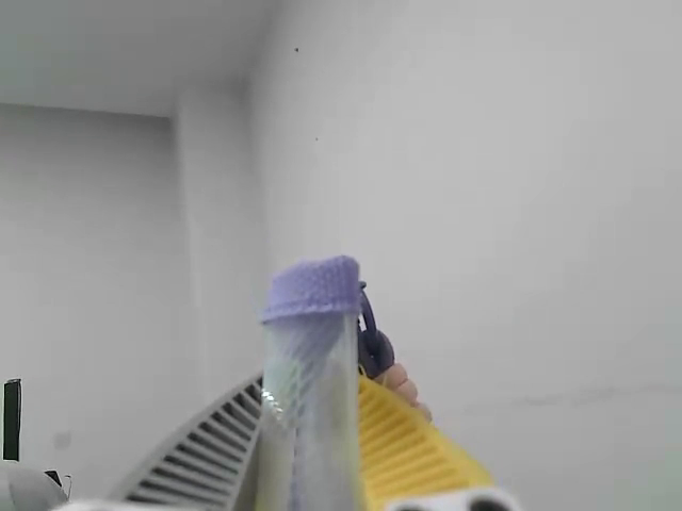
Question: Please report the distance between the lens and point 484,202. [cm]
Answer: Somewhere near 96.3 centimetres.

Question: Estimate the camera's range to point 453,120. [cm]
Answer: 103.8 centimetres or so.

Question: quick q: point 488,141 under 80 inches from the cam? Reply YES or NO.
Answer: YES

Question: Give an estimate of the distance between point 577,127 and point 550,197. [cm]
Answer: Roughly 12.0 centimetres.

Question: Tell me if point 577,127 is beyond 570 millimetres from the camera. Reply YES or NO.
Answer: YES

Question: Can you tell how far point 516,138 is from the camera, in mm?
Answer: Depth: 886 millimetres.

